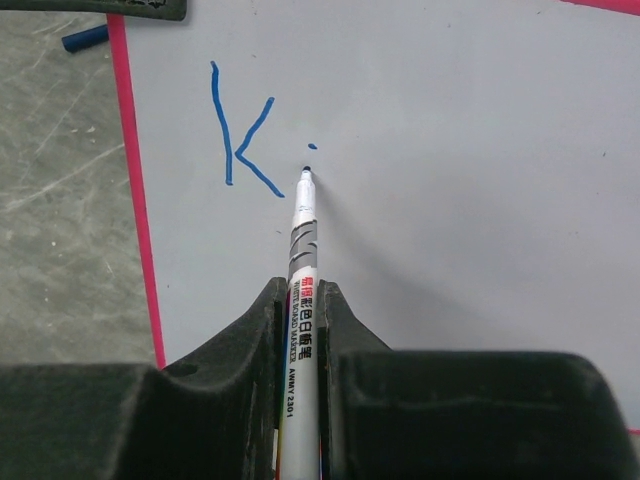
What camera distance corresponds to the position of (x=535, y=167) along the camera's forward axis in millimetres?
192

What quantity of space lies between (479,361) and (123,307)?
1.185ft

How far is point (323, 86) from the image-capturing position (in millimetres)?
169

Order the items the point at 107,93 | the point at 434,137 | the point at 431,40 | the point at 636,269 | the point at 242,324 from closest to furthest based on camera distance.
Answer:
the point at 242,324
the point at 431,40
the point at 434,137
the point at 636,269
the point at 107,93

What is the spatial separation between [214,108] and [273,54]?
33 millimetres

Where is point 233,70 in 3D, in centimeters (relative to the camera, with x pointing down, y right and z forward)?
(-6.4, -3.3, 16.5)

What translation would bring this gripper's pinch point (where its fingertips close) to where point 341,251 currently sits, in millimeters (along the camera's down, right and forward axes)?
(-12, 15, 74)

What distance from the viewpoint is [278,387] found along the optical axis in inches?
4.14

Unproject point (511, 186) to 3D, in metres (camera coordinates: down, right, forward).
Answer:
(-0.025, 0.088, 0.198)

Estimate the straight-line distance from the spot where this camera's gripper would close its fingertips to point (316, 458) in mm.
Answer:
61

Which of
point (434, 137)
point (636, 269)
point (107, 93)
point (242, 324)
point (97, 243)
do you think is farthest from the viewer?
point (107, 93)

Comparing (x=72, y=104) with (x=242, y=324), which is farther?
(x=72, y=104)

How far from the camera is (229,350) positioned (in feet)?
0.289

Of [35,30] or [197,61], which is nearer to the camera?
[197,61]

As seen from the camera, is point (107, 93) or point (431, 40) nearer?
point (431, 40)

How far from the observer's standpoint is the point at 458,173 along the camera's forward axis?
194 mm

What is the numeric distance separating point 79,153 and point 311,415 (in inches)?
13.90

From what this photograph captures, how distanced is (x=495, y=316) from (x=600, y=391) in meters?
0.241

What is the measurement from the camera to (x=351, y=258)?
227 millimetres

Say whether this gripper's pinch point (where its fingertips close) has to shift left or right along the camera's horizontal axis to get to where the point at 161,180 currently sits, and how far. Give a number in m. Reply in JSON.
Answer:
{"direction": "left", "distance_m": 0.068}

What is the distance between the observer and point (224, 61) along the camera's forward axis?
16.3 centimetres

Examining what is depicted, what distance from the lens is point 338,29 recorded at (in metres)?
0.155

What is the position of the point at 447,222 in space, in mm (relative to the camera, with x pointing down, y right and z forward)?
(-9, 62, 211)

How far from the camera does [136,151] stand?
18.8 cm

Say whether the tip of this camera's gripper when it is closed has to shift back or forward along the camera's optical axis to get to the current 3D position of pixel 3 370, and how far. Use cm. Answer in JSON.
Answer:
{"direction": "back", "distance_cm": 11.4}

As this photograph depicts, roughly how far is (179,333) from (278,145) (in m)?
0.144

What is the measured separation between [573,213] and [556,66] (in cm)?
7.8
